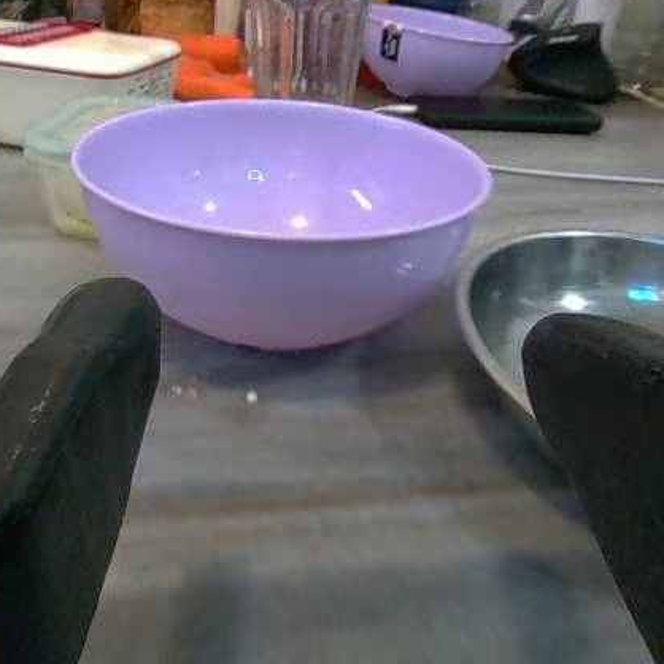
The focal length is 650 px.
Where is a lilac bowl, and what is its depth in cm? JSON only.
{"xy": [281, 212], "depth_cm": 27.1}
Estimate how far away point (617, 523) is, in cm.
8.1
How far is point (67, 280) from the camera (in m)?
0.259
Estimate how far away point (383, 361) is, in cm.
22.4
